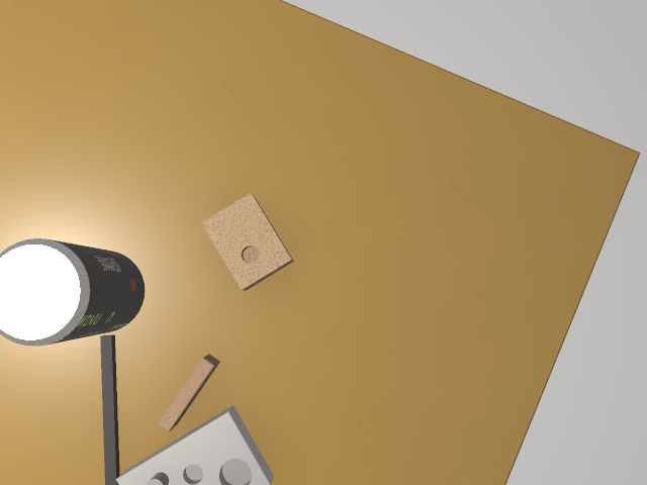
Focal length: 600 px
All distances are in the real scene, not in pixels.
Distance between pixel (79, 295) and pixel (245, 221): 14 centimeters
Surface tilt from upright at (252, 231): 90°
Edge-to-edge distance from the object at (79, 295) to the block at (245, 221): 6 centimeters
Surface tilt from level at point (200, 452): 0°
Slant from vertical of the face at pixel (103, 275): 0°
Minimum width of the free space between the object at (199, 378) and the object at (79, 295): 7 centimeters
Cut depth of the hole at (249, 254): 1 centimeter
